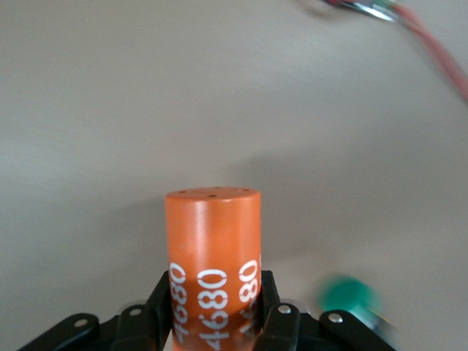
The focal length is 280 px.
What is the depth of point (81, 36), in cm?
17.7
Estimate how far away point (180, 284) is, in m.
0.118
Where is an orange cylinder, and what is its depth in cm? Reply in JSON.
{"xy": [212, 222], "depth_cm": 10.9}
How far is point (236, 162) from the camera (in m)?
0.204
